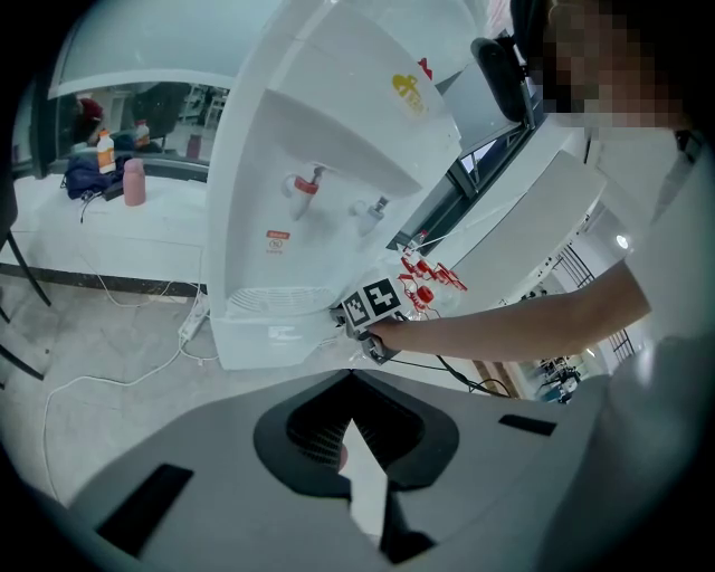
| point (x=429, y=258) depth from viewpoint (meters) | 1.405 |
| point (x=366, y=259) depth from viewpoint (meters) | 0.344 |
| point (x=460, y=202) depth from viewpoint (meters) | 1.168 |
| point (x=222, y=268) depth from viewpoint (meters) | 0.191 |
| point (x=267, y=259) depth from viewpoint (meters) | 0.253 |
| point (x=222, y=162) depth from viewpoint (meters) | 0.105 |
